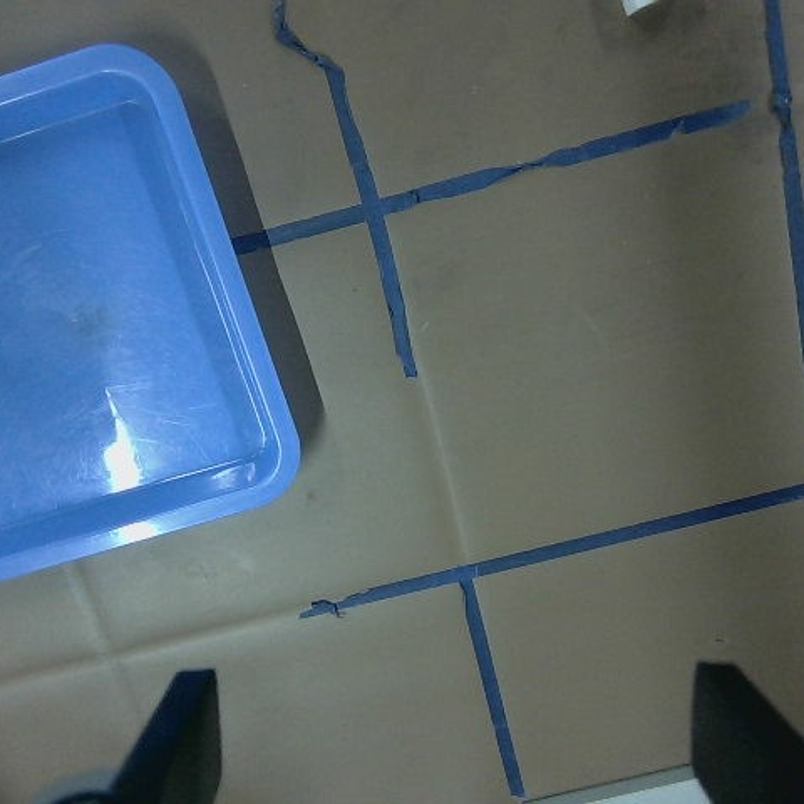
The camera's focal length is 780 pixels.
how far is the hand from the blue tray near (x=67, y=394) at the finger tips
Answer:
38 centimetres
